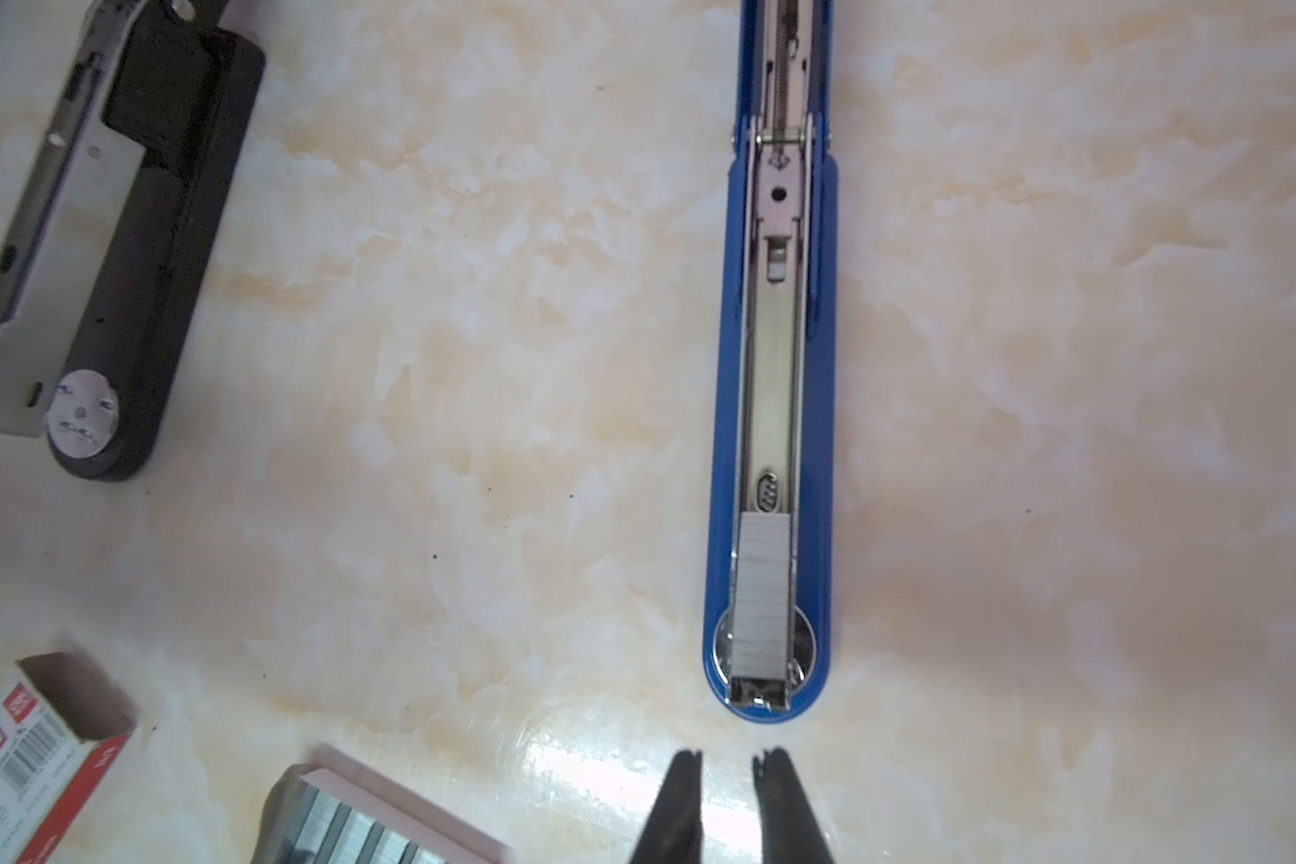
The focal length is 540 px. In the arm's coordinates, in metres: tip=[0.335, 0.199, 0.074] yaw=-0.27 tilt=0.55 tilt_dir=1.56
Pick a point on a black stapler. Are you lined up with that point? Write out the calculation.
Black stapler: pixel (149, 69)
Going straight down, the gripper lands at: (741, 717)
Offset right in the image ≈ -0.187 m
Offset up in the image ≈ 0.173 m
Image right, in the arm's axes = (cos(yaw), sin(yaw)) = (cos(-0.27), sin(-0.27)) = (0.964, -0.267)
Image up, in the arm's axes = (-sin(yaw), cos(yaw)) = (0.267, 0.964)
Move = offset right × image right + offset up × image up = -0.187 × (0.964, -0.267) + 0.173 × (0.267, 0.964) = (-0.134, 0.217) m
Goal = tip + move = (0.335, 0.199) + (-0.134, 0.217) = (0.201, 0.416) m
Length of the move = √((-0.134)² + 0.217²) = 0.255 m
Lined up (within 0.02 m)? 0.255 ≥ 0.02, so no
